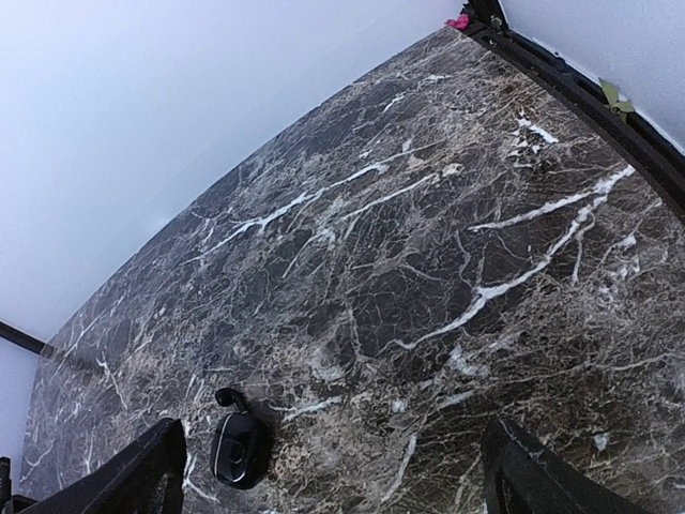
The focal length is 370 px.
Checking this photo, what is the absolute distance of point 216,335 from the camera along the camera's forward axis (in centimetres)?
31.8

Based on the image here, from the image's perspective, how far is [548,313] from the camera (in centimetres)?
17.0

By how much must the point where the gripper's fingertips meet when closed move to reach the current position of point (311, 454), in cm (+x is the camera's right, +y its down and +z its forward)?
(-1.3, 7.1, 11.4)

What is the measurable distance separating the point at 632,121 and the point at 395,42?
0.299 meters

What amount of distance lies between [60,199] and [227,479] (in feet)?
1.717

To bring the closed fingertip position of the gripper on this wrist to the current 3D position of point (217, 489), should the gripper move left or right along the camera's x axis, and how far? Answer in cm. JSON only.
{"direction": "left", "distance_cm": 8.7}

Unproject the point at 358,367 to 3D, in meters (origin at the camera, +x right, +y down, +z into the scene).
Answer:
(0.016, 0.069, 0.223)

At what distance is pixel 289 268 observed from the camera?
30.5cm

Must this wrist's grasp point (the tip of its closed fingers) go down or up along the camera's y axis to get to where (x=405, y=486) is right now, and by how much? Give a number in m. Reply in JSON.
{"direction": "down", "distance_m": 0.070}

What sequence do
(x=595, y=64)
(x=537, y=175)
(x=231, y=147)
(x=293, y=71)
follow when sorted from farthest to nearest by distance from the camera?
(x=231, y=147), (x=293, y=71), (x=595, y=64), (x=537, y=175)

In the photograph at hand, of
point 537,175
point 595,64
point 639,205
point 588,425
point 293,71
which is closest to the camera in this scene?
point 588,425

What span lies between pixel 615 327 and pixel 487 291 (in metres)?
0.077

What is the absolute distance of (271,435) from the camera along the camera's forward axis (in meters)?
0.232

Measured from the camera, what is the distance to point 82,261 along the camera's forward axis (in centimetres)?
58.9

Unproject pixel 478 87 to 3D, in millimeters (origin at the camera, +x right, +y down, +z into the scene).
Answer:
(129, -150, 282)

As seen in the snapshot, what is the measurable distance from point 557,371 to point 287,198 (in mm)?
283

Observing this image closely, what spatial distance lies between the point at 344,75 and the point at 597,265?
0.383m

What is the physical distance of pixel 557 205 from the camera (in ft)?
0.636

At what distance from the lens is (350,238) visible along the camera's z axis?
281 millimetres

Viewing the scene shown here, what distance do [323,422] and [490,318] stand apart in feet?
0.392

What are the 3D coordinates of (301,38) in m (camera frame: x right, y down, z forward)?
(-0.037, -0.265, 0.388)

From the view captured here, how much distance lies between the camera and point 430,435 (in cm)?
17.5

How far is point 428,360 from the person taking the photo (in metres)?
0.199

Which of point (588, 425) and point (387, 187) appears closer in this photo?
point (588, 425)

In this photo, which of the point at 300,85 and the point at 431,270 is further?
the point at 300,85

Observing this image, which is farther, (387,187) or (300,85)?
(300,85)

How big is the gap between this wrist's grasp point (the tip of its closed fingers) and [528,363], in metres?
0.122
